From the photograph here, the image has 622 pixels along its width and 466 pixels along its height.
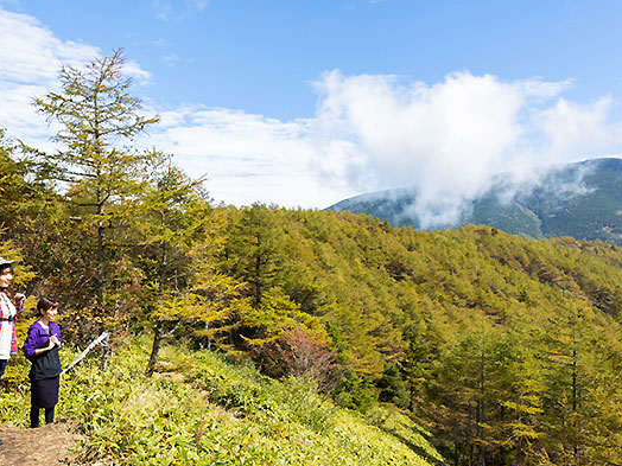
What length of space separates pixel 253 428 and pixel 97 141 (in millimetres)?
9343

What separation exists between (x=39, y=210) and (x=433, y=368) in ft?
117

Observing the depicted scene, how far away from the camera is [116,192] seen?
1164cm

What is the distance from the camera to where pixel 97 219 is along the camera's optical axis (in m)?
11.6

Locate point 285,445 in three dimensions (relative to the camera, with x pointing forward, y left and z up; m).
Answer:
(7.38, 0.50, -4.09)

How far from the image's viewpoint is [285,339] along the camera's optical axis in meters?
21.3

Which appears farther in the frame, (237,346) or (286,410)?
(237,346)

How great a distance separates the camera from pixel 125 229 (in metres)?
13.2

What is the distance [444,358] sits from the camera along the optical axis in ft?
106

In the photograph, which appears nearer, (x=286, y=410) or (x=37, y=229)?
(x=286, y=410)

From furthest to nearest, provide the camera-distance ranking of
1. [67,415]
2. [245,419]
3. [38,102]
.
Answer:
[38,102], [245,419], [67,415]

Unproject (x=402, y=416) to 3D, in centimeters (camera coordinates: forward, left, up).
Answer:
(3512, -826, -1666)

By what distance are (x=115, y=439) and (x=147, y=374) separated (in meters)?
8.89

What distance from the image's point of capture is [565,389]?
60.2ft

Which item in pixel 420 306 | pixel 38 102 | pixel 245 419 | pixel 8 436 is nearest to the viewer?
pixel 8 436

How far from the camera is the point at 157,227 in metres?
13.4

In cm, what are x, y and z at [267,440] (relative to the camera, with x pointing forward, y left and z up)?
(685, 78, -372)

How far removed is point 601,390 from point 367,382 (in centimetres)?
1629

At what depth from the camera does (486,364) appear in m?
24.2

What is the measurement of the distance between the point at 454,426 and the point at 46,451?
95.5ft

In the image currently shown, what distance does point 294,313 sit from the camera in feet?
77.8

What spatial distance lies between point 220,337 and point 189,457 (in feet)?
73.9

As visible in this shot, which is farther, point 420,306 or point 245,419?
point 420,306
